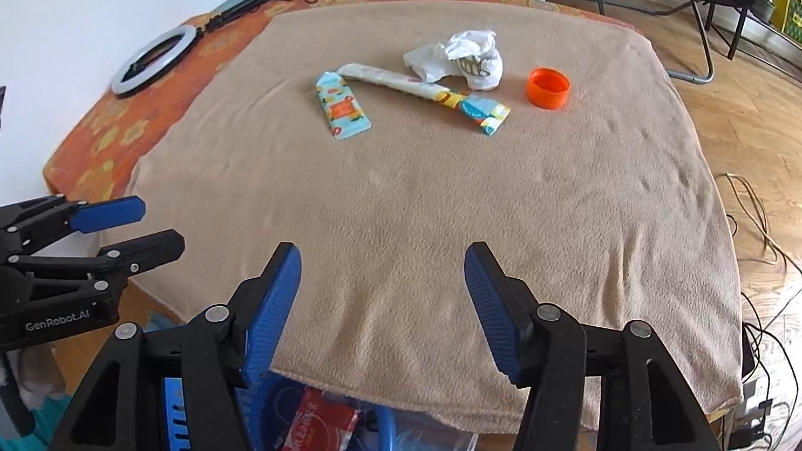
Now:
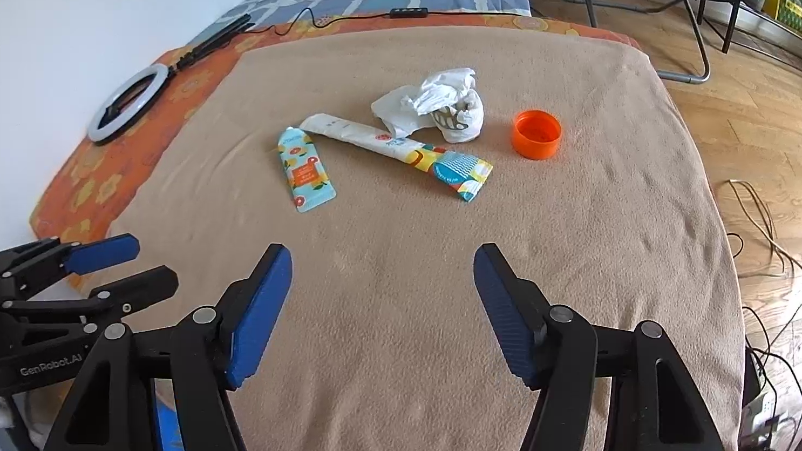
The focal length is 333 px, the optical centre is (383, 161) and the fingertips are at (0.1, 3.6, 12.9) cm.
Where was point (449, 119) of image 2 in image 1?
[474, 66]
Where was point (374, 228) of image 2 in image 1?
[407, 152]
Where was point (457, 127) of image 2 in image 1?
[481, 73]
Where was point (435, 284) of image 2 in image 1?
[462, 197]
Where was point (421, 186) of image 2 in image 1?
[449, 121]
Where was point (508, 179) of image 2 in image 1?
[523, 121]
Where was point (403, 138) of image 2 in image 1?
[432, 82]
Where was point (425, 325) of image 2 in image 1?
[454, 231]
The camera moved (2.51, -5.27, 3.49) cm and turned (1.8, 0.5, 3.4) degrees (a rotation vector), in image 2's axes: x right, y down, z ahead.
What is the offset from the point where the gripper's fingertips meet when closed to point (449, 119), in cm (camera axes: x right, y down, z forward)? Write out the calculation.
In image 1: (474, 66)
Lens distortion: too large to triangulate
Depth by eye ≈ 27.5 cm
Right of the camera ≈ 5.6 cm
Down from the camera ≈ -3.5 cm
Offset = (right, down, depth) − fingertips = (5.6, -3.5, 27.5) − (0.1, 3.6, 12.9) = (5.5, -7.1, 14.6) cm
If I closed now, would that point be between the fingertips? no
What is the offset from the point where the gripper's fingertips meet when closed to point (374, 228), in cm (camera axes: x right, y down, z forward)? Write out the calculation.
In image 1: (407, 152)
Lens distortion: small
Without the rotation = (407, 152) rotated by (-1.8, -0.5, -3.4) degrees = (404, 161)
Parallax in y = 161 − 228 = -67 px
Pixels from centre = 161 − 161 = 0 px
Depth = (focal length × move down − pixels from centre × move ahead) ÷ parallax = (333 × (-5.27) − 0 × 3.49) ÷ (-67) = (-1754.91 − 0) ÷ (-67) = -1754.91 ÷ (-67) = 26.2 cm
Right of the camera = (x − centre x) × depth ÷ focal length = (374 − 383) × 26.2 ÷ 333 = -0.7 cm
Down from the camera = (y − centre y) × depth ÷ focal length = (228 − 161) × 26.2 ÷ 333 = 5.3 cm
Offset = (right, down, depth) − fingertips = (-0.7, 5.3, 26.2) − (0.1, 3.6, 12.9) = (-0.8, 1.7, 13.3) cm
If I closed now, would that point be between the fingertips? no
